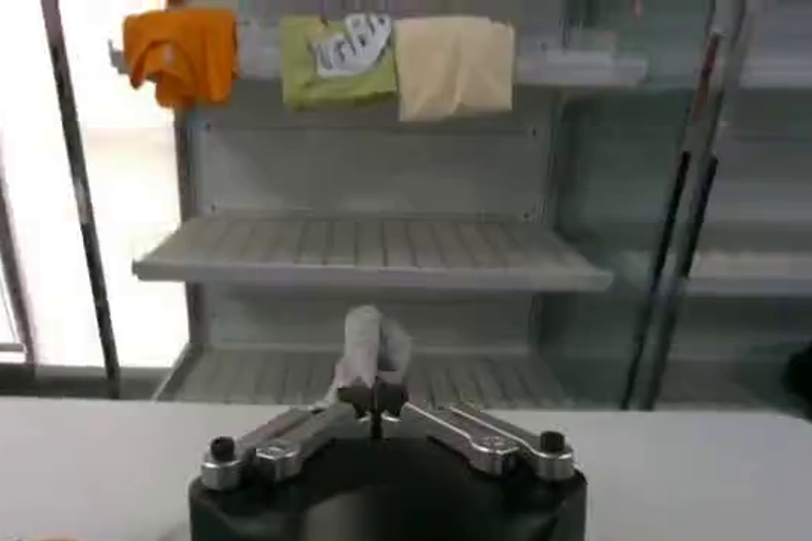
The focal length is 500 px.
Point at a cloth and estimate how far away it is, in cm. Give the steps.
Pixel: (455, 50)
Endpoints: (397, 68), (512, 68)
Apparent span = 512 − 397 = 115 px
Real span ≈ 18.9 cm
Distance = focal length × real span / apparent span = 500 × 18.9 / 115 = 82.2 cm
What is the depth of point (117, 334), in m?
1.66
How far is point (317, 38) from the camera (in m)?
0.81
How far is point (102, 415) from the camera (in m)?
0.40
